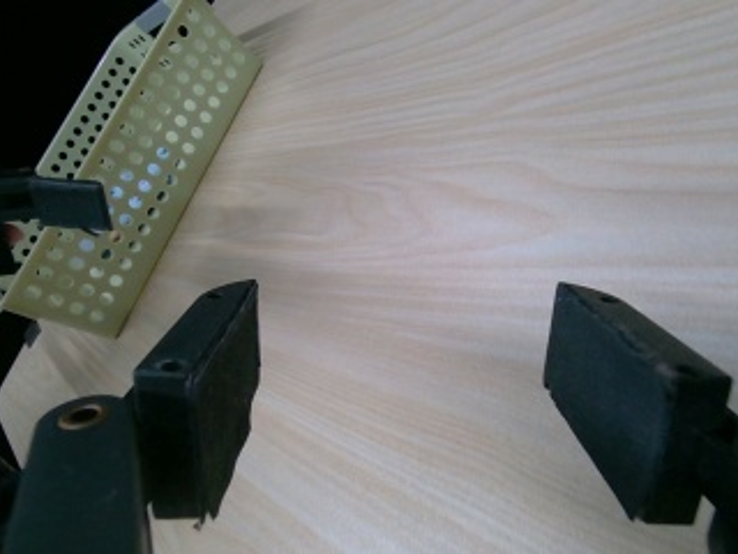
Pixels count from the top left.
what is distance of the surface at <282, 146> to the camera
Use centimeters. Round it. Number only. 34
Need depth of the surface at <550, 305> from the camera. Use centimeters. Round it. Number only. 16
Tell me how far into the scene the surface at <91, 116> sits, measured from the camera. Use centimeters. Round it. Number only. 52
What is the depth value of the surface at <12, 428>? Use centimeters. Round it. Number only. 47
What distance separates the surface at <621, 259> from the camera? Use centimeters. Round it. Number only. 15
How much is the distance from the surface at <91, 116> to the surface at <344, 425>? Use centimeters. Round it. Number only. 49
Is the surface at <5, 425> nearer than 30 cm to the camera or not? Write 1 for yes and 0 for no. 0
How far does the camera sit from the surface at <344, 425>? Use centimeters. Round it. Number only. 20
